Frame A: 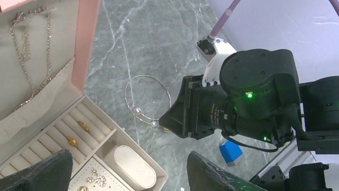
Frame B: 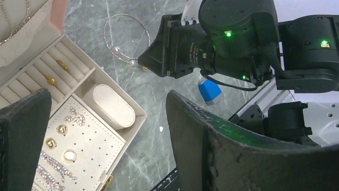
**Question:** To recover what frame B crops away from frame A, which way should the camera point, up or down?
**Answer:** up

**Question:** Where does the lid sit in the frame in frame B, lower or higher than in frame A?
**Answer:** higher

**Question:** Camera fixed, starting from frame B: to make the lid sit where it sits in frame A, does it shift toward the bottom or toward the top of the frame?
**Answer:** toward the bottom

